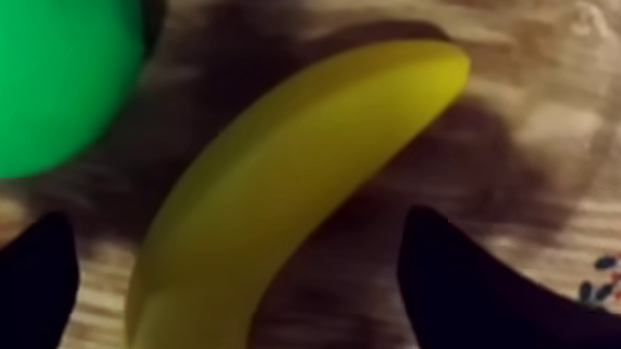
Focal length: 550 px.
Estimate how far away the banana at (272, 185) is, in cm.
11.8
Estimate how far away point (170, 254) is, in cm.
11.4
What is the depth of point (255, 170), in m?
0.109
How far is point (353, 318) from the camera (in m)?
0.154
